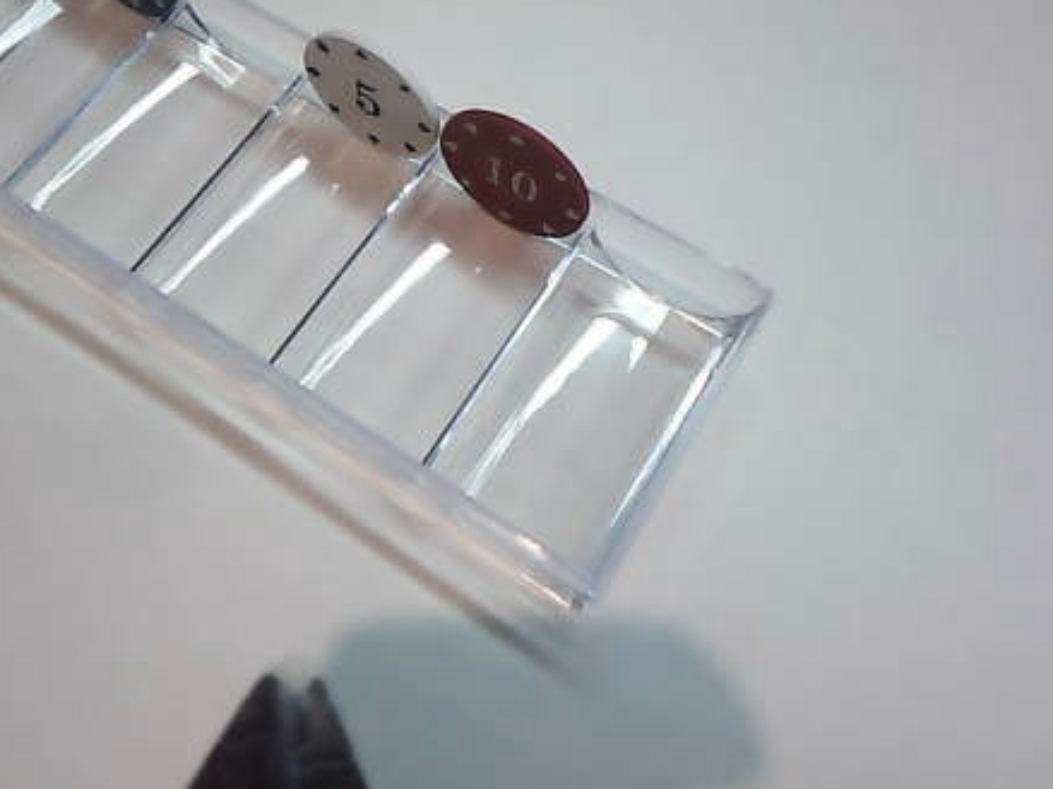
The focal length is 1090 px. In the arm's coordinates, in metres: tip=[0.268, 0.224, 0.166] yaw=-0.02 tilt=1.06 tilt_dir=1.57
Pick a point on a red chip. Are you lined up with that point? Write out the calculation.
Red chip: at (520, 179)
Going straight down, the gripper lands at: (377, 785)
Gap right in the image ≈ 0.031 m
Gap up in the image ≈ 0.122 m
Image right, in the arm's axes = (cos(yaw), sin(yaw)) = (cos(-0.02), sin(-0.02)) = (1.000, -0.020)
Image up, in the arm's axes = (-sin(yaw), cos(yaw)) = (0.020, 1.000)
Move = gap right · image right + gap up · image up = 0.031 · (1.000, -0.020) + 0.122 · (0.020, 1.000) = (0.033, 0.121) m
Target = tip + move = (0.268, 0.224) + (0.033, 0.121) = (0.301, 0.345) m
Length of the move = √(0.033² + 0.121²) = 0.125 m
Lined up (within 0.02 m)? 0.125 ≥ 0.02, so no
